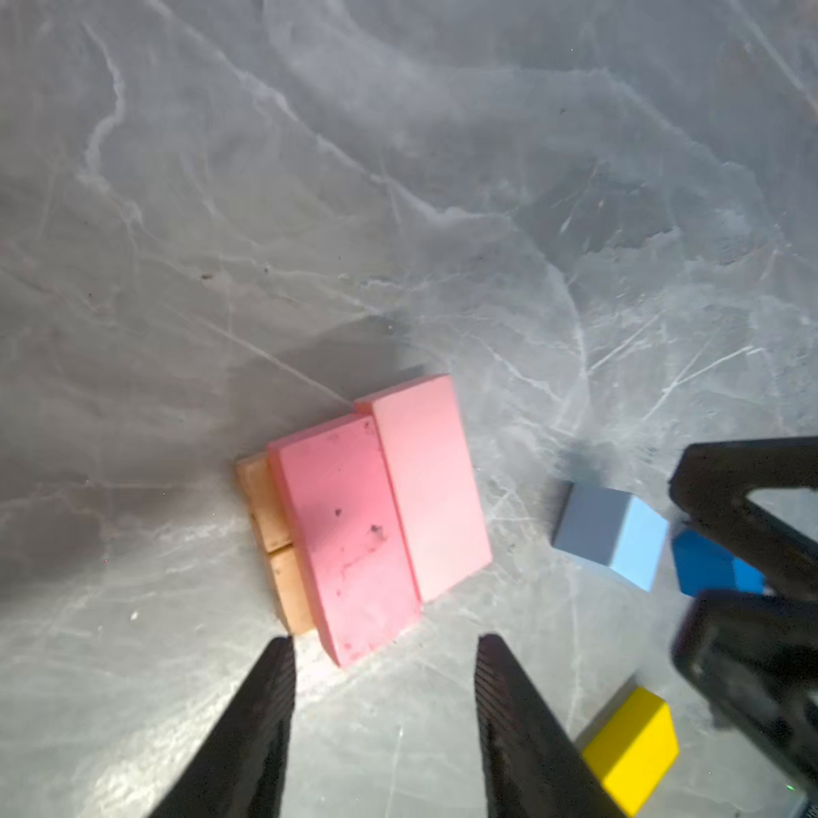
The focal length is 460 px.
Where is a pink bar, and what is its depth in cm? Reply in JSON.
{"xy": [414, 410], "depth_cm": 13.7}
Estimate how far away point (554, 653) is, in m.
0.207
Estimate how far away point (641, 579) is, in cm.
18.9
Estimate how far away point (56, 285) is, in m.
0.120
